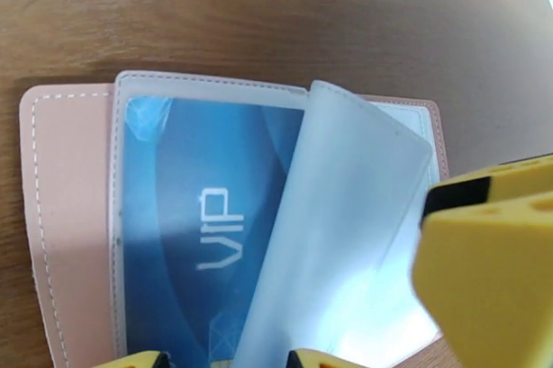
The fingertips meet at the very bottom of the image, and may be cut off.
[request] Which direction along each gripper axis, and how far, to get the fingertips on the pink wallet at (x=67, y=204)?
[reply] 4.3 cm to the left, 3.7 cm up, 1.6 cm forward
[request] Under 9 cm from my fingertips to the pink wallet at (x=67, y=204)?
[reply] yes
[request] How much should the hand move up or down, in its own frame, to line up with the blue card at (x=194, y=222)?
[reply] 2.7 cm up
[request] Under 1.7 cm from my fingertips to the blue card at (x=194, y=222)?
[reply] no
